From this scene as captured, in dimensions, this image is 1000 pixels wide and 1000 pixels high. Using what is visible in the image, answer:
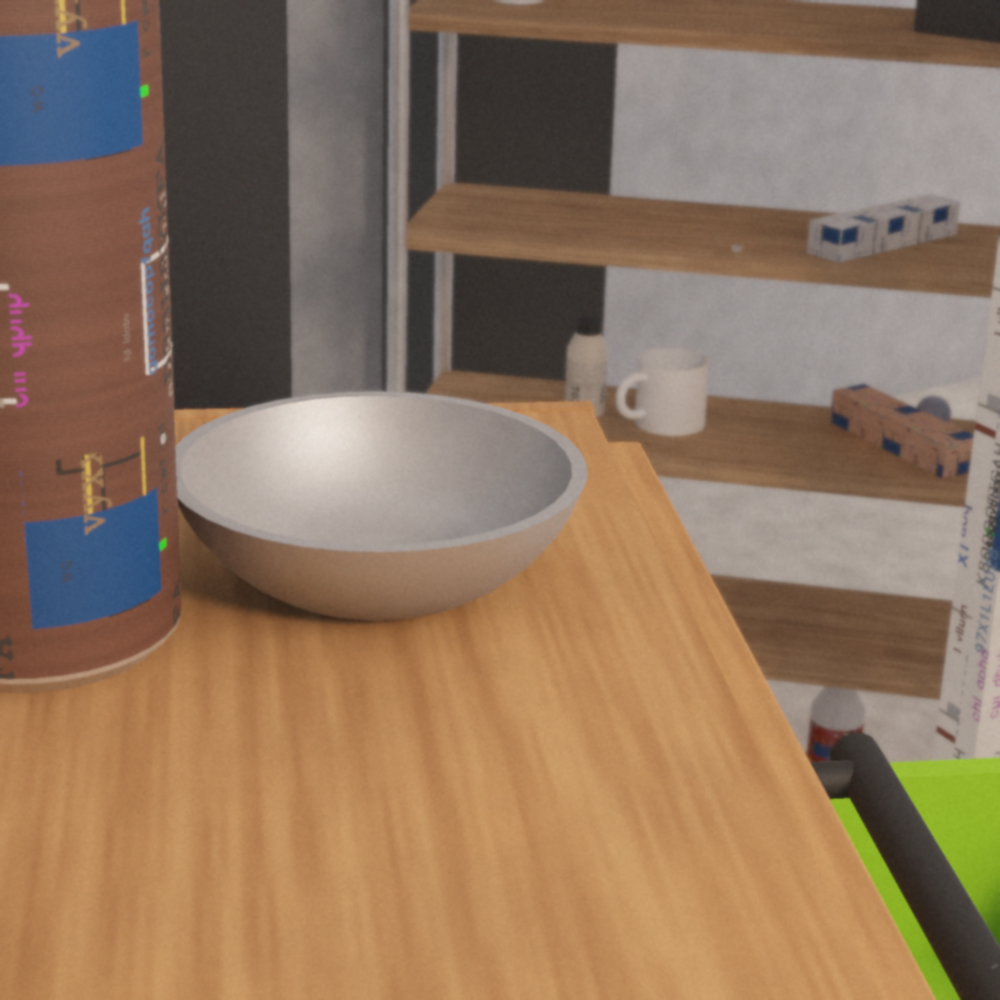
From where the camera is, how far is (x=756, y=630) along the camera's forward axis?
2.33 meters

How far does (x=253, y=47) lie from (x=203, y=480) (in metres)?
0.82

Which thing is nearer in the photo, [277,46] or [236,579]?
[236,579]

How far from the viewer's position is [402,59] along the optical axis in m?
2.06

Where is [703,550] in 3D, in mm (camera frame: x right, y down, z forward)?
(311, 77, 3120)

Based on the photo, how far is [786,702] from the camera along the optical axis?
268.3cm

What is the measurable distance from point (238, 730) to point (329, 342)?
270.7cm

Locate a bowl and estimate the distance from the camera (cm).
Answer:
(377, 498), 43.3 cm

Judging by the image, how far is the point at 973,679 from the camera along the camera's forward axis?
5.616 feet

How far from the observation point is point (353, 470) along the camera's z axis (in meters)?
0.43

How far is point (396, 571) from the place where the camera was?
368mm

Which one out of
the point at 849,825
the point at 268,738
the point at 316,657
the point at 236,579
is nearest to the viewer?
the point at 268,738

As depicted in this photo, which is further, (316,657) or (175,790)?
(316,657)

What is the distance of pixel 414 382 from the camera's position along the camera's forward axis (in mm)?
2875

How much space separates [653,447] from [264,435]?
71.21 inches

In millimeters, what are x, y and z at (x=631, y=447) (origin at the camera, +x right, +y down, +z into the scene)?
(32, -13, 502)

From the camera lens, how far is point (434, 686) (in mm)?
371

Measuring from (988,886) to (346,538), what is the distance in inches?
9.45
